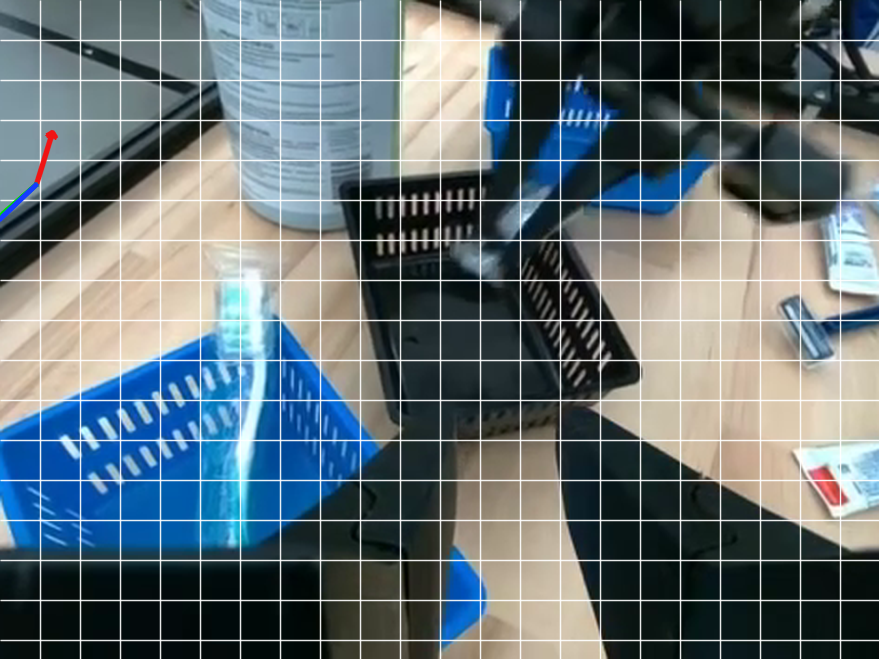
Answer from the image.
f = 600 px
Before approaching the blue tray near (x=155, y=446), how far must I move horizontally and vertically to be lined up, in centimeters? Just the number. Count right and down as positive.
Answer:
[-14.1, +8.1]
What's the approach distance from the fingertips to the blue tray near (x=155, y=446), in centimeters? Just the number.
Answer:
13.0
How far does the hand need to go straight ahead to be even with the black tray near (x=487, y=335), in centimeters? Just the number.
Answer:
21.7
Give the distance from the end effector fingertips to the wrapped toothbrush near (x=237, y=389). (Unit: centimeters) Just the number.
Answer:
15.6
